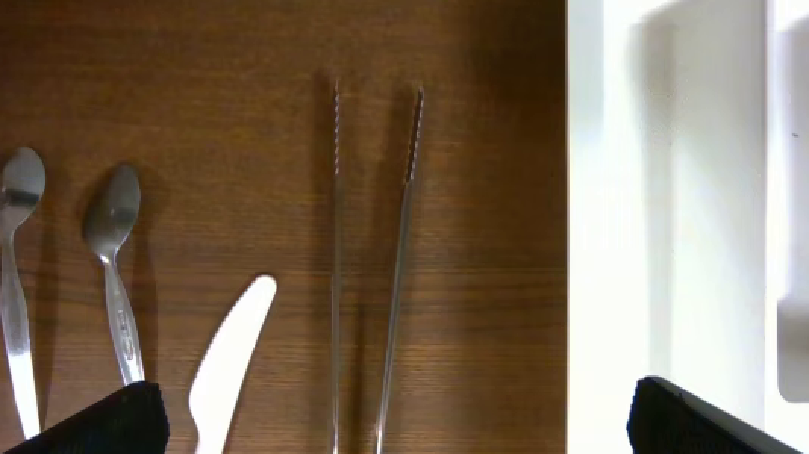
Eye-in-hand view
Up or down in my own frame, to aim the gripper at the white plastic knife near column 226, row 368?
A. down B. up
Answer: A
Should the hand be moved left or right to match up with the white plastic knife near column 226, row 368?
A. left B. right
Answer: A
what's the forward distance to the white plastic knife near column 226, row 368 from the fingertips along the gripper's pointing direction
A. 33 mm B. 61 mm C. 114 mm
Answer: C
